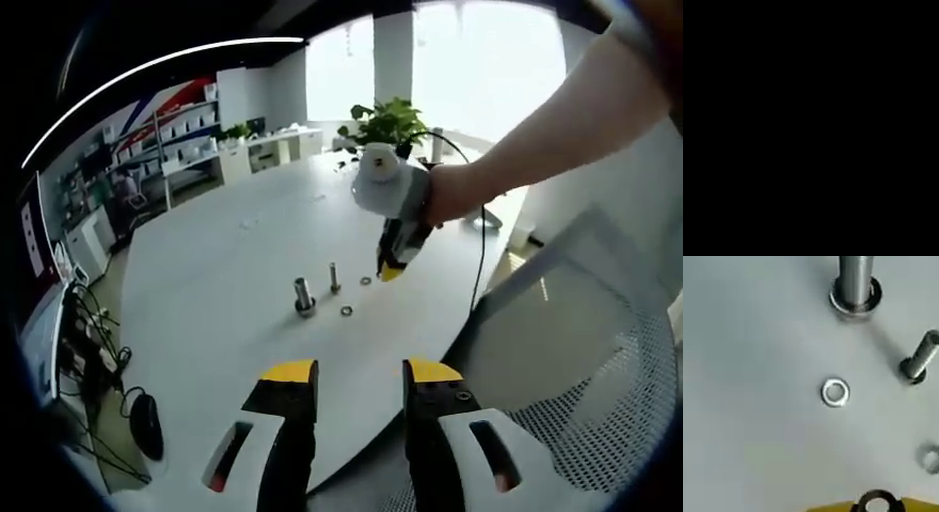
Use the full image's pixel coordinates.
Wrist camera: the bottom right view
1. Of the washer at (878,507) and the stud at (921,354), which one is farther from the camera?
The washer
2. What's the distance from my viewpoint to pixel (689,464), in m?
0.179 m
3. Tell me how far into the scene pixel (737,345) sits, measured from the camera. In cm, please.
19.6 cm
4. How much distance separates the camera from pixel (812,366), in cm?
18.4 cm
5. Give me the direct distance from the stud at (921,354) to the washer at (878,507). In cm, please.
9.9 cm
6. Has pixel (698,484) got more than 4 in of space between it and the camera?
Yep
